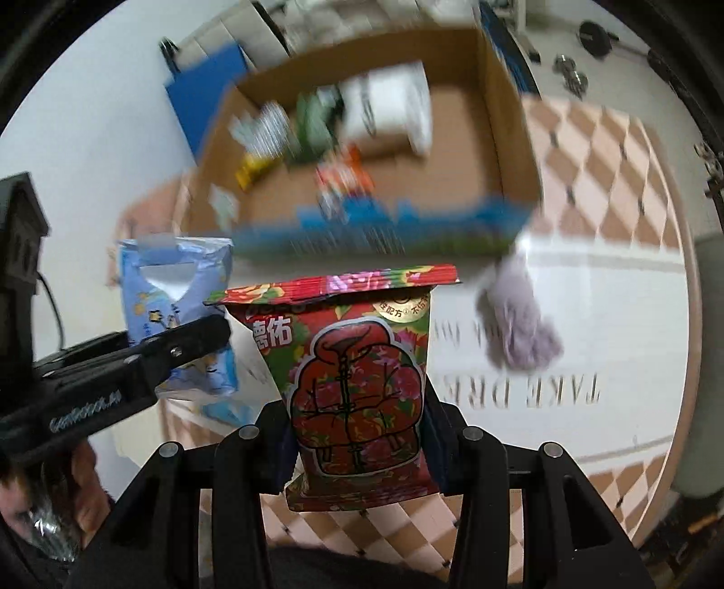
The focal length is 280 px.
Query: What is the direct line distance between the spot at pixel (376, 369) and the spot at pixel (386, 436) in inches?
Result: 1.0 inches.
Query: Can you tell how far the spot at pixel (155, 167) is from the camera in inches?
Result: 24.6 inches.
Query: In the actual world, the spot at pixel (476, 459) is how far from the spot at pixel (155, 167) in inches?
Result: 39.6 inches.
